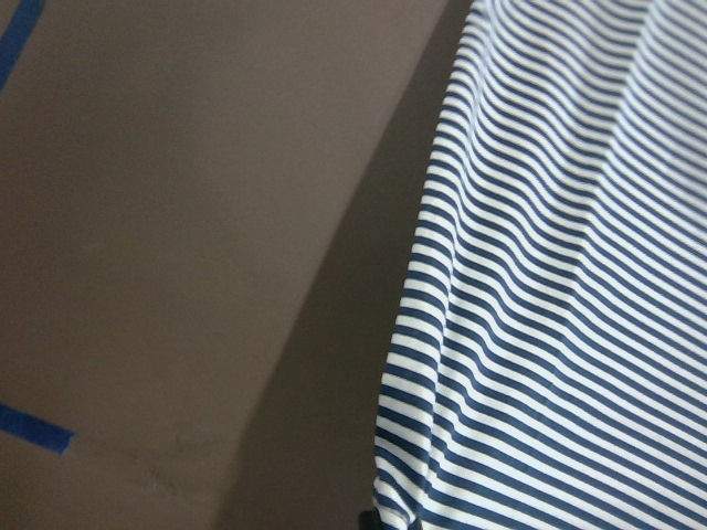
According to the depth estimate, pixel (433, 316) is 7.8 inches from the camera.
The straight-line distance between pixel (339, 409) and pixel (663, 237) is 6.6 inches.
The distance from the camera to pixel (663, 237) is 9.3 inches.
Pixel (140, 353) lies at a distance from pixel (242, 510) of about 3.0 inches.
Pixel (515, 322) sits 8.7 inches from the camera.
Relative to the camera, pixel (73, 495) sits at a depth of 8.2 inches.
